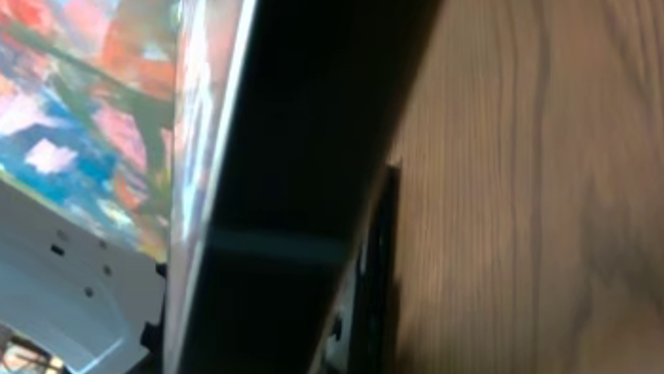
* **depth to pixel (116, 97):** 107.9 centimetres
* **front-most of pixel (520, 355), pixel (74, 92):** Pixel (520, 355)
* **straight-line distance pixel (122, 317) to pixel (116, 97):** 84.1 centimetres
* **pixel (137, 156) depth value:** 122.3 centimetres
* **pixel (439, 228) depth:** 43.2 centimetres
